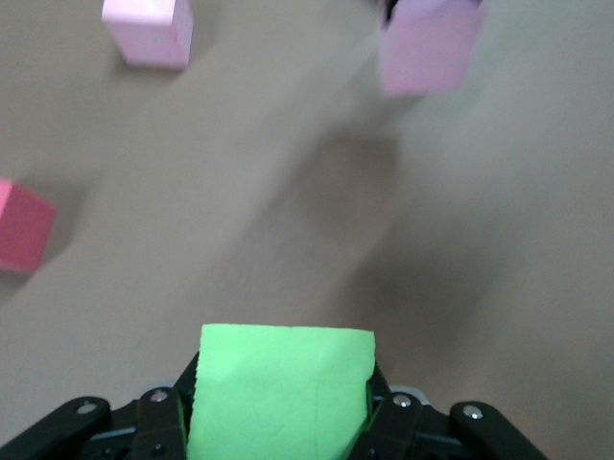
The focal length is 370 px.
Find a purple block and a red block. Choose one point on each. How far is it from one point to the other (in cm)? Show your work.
Purple block: pixel (150, 29), depth ≈ 35.1 cm
Red block: pixel (26, 216), depth ≈ 30.6 cm
Difference in the image plane ≈ 19.9 cm
Depth difference = 35.1 - 30.6 = 4.5 cm
Straight-line distance = sqrt(difference in the image plane^2 + depth difference^2) = sqrt(19.9^2 + 4.5^2) = 20.4 cm
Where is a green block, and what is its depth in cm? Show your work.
Location: (280, 393)
Edges: (196, 391), (365, 397)
Size in pixels = sqrt((365 - 196)^2 + (397 - 391)^2) = 169 px
Real size ≈ 5.5 cm
Depth = focal length * real size / size in pixels = 370 * 5.5 / 169 = 12.0 cm
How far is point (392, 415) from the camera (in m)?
0.106
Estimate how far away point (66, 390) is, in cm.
30.4
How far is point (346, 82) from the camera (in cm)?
40.7
